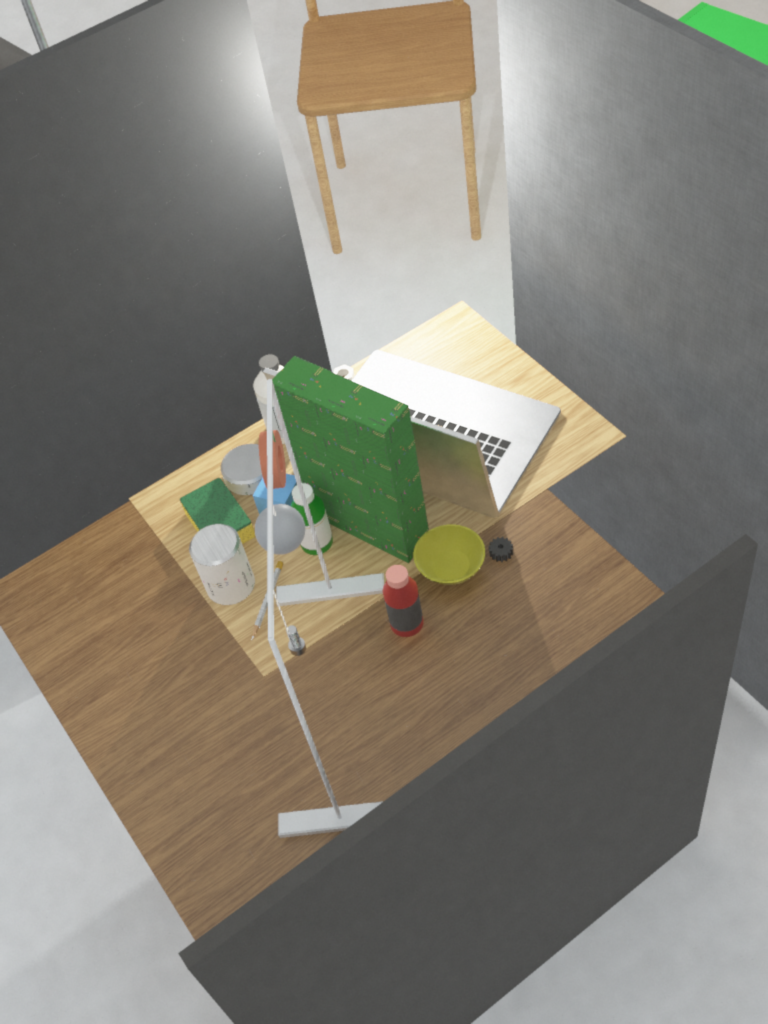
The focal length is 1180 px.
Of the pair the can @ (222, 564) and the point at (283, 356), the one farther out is the point at (283, 356).
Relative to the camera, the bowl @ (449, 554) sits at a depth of 1.76 m.
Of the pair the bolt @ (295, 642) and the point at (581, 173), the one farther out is the point at (581, 173).
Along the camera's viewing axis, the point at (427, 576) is 1.70 m out.
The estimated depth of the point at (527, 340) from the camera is 2.25 m.
